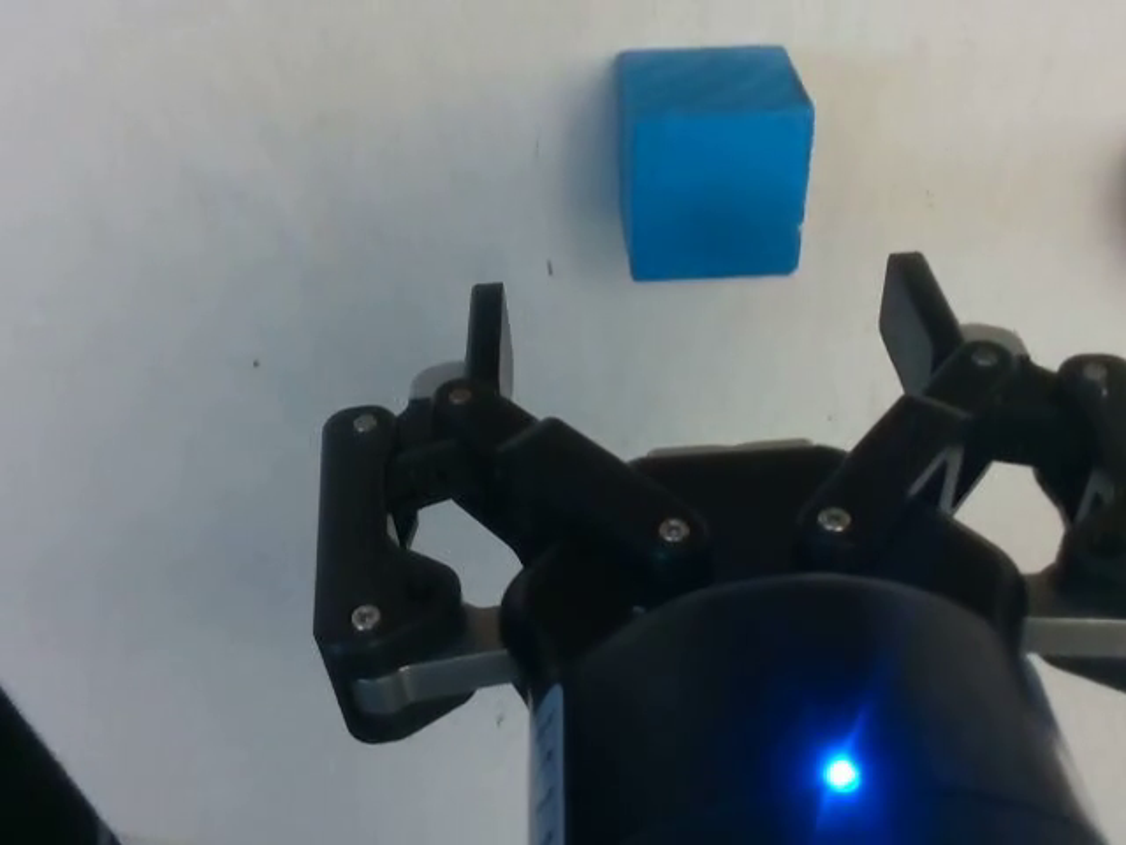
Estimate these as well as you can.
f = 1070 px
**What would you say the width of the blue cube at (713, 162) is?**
Maybe 0.050 meters.

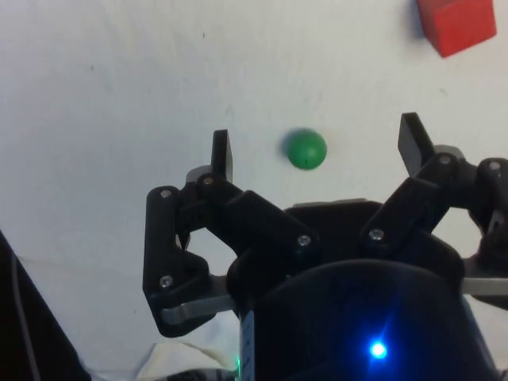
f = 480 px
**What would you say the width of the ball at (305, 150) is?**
Maybe 0.041 meters.

